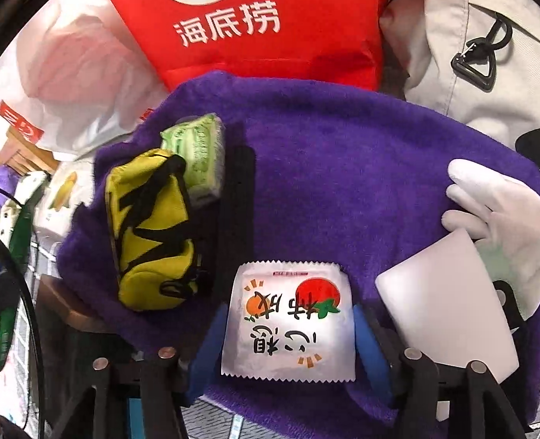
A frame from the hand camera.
* **depth at the white fruit-printed sachet at pixel <290, 322> (cm):** 11.6
* **spatial distance the white fruit-printed sachet at pixel <290, 322> to the surface at <285, 159> (cm):** 11.3
* **spatial distance the purple towel at pixel <343, 166> to the surface at <377, 65> (cm):** 9.0
* **camera range to the surface at <216, 302> (cm):** 13.4
* **depth to the purple towel at pixel <343, 166> (cm):** 16.0
* **range offset the surface at <377, 65> behind the surface at <400, 307> (cm):** 5.9
* **measured distance the surface at <274, 240> to the surface at <326, 144> (cm):** 8.3
* **the surface at <325, 74> camera distance (cm):** 15.8
